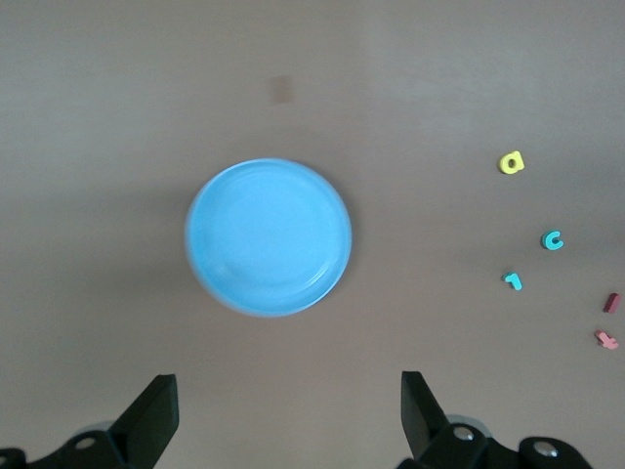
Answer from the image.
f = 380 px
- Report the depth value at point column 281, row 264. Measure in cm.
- 49.2 cm or so.
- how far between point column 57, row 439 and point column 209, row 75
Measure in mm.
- Close to 571 mm.
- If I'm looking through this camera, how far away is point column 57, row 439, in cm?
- Close to 56.3 cm.
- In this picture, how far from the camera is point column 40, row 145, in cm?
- Somewhere near 45.6 cm.
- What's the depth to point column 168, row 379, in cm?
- Point column 168, row 379 sits about 14.2 cm away.
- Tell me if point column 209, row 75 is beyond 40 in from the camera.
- Nope
